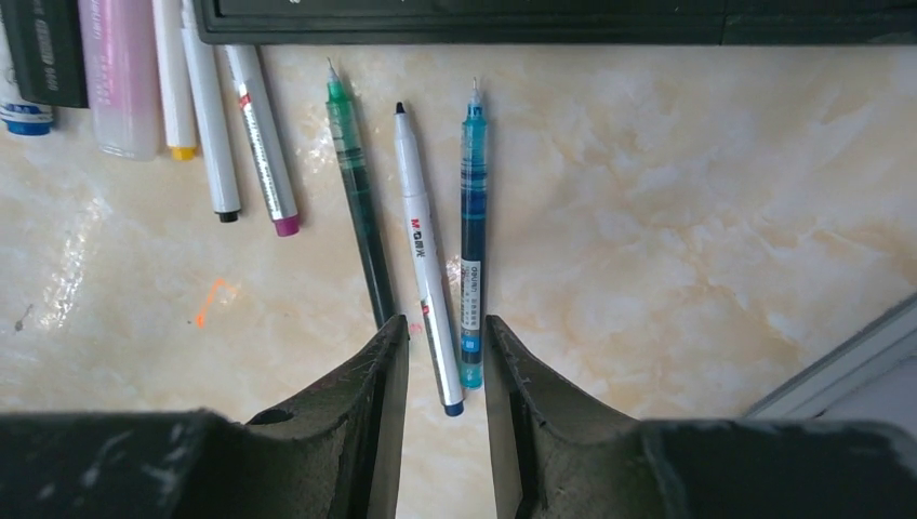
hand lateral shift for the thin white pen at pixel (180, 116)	101 mm left
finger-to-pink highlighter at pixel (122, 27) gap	154 mm
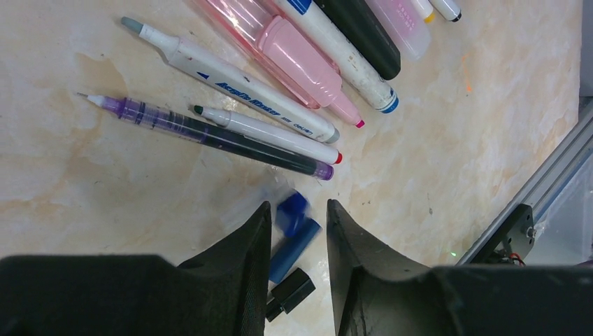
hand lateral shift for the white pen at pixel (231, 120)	32 mm left
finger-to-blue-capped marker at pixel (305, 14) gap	91 mm
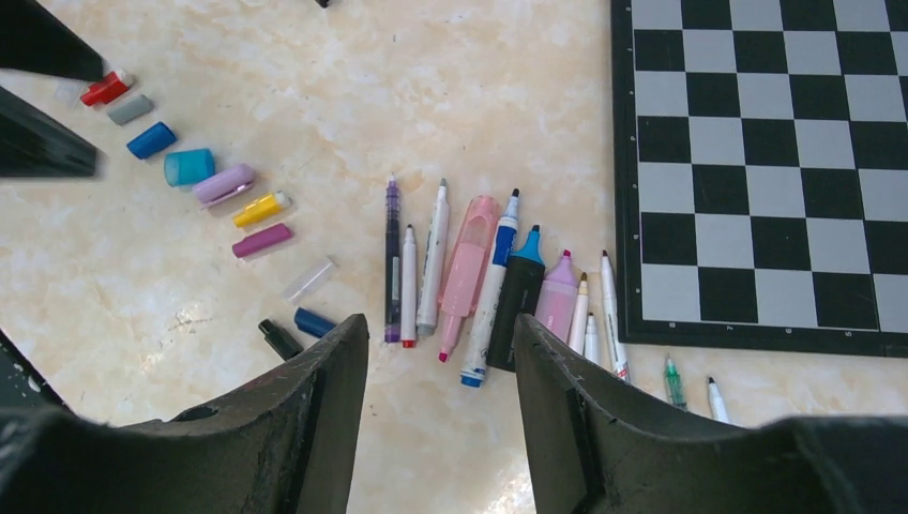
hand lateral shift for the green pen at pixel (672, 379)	145 mm right
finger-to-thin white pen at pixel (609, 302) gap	192 mm
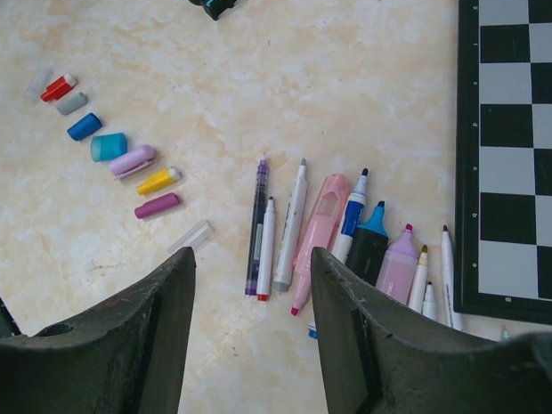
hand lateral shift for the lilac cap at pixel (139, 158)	109 mm left
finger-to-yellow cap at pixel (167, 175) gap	220 mm
